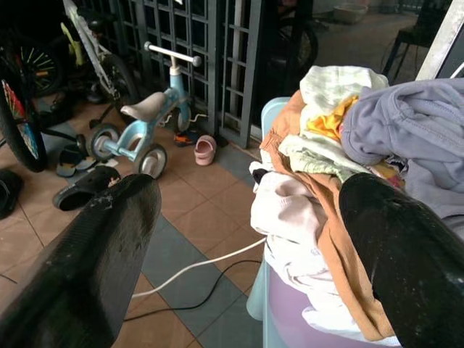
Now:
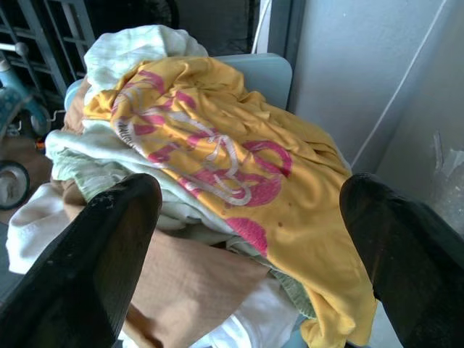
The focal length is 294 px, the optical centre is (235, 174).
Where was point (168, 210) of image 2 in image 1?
hidden
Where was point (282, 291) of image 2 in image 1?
out of view
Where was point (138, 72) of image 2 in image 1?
[353, 104]
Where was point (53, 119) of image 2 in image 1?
[193, 120]
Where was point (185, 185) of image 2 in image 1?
hidden
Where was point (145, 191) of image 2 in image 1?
on the gripper
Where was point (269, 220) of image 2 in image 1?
out of view
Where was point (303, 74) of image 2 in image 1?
hidden
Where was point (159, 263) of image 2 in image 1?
hidden
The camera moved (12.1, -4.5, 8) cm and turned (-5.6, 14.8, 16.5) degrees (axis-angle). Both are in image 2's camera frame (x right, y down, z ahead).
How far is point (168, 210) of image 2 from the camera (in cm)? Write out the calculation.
Same point in image 1: hidden, so can't triangulate
Depth by eye ≈ 21.3 cm
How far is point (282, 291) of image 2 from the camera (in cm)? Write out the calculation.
Same point in image 1: out of view, so can't triangulate
Depth by eye ≈ 23.3 cm
